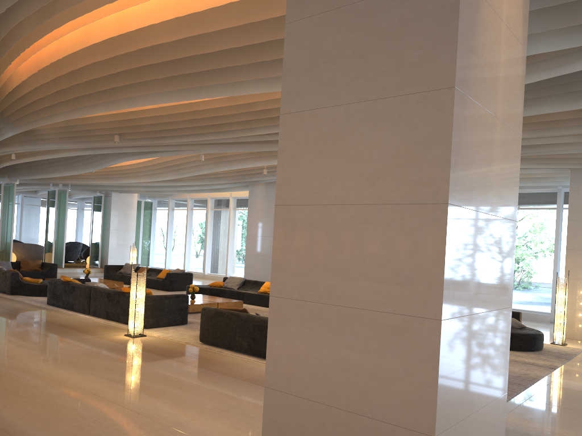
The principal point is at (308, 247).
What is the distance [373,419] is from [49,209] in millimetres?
21114

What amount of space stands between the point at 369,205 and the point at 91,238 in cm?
2187

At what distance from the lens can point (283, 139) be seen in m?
3.43

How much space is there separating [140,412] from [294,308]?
223 centimetres

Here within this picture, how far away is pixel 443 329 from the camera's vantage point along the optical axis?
8.91ft

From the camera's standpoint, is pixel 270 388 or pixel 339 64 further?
pixel 270 388

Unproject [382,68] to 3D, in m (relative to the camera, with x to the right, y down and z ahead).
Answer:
(0.44, -1.05, 2.98)

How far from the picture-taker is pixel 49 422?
425 cm

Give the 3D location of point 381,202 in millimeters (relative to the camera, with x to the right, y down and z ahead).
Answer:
(425, -261, 2946)

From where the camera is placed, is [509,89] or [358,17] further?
[509,89]

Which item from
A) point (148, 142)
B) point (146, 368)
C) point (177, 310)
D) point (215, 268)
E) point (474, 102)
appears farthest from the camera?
point (215, 268)

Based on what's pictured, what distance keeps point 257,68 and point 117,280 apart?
42.2ft

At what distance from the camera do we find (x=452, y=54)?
2.71 meters

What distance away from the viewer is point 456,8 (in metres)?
2.70

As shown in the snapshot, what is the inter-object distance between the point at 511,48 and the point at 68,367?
18.7 ft

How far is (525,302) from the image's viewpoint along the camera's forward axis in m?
13.7

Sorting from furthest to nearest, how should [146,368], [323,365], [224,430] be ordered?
1. [146,368]
2. [224,430]
3. [323,365]

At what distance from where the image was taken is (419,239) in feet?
9.14

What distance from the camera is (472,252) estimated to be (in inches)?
118

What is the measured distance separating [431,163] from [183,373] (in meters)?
4.40

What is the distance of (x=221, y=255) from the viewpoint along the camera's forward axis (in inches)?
837

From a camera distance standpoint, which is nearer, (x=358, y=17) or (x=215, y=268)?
(x=358, y=17)

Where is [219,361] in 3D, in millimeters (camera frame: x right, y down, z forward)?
(-1194, 1539, 6781)
